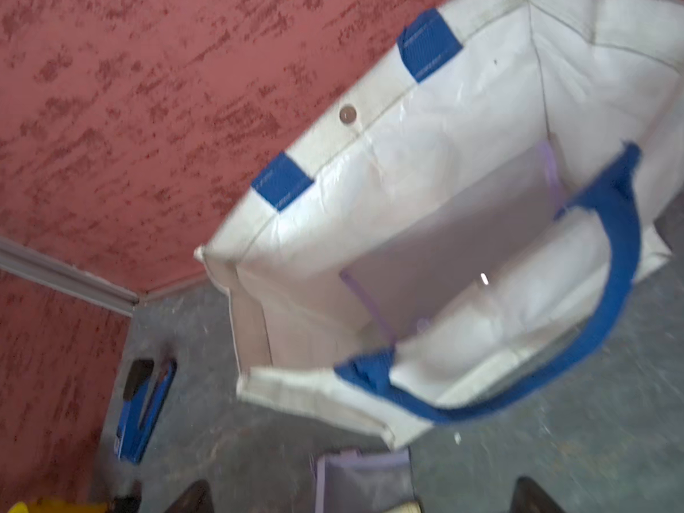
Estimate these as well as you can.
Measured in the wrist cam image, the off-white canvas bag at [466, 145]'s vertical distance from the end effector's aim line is 0.039 m up.
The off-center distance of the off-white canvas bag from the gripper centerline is 0.095 m to the right.
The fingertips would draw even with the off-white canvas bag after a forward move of 0.292 m.
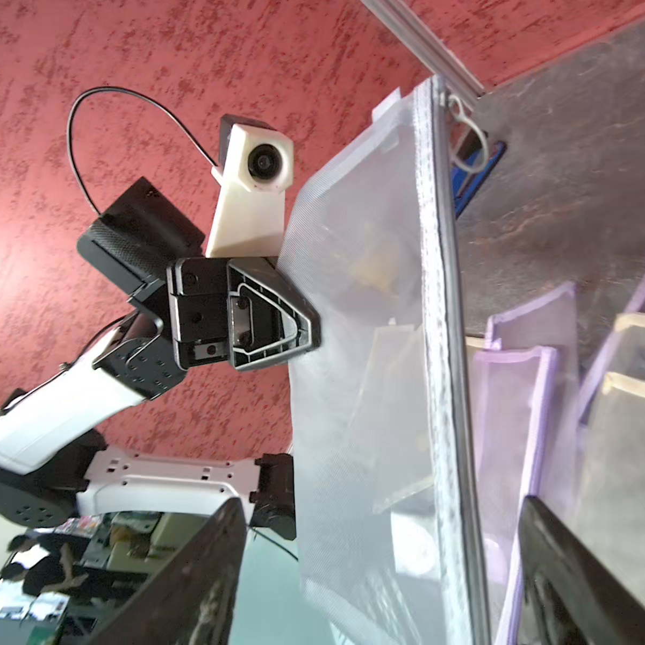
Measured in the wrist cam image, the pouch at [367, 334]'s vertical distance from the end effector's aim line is 0.008 m up.
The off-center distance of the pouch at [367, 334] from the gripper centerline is 0.004 m to the left.
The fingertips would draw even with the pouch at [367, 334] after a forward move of 0.079 m.
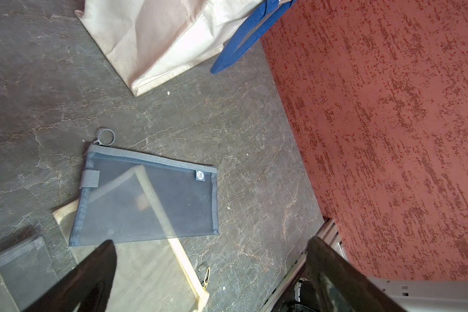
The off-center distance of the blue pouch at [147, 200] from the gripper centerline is 0.099 m to the left.
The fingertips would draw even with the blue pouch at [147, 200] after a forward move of 0.162 m.
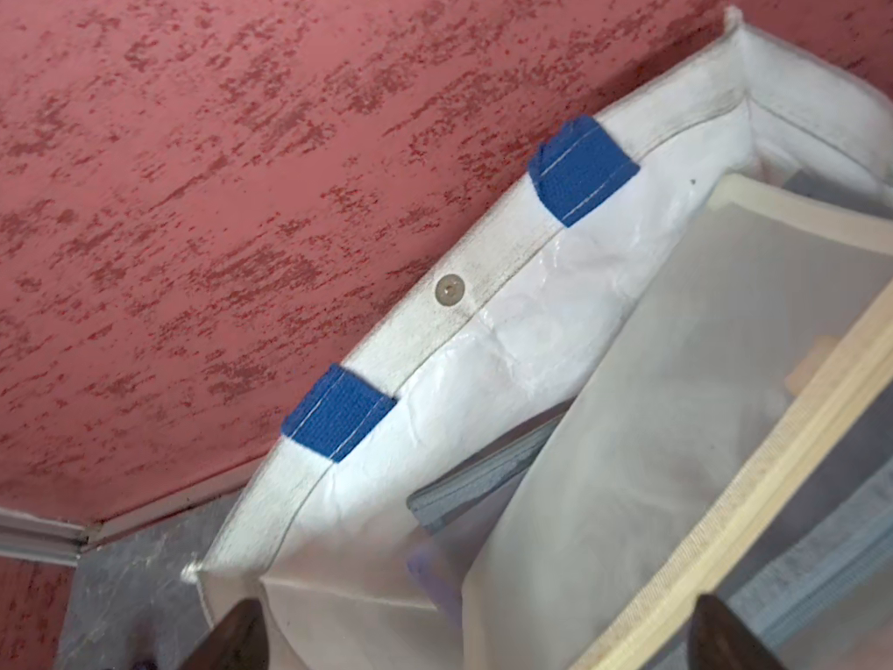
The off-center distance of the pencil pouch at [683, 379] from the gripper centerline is 0.083 m to the right.
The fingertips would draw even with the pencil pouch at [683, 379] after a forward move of 0.129 m.
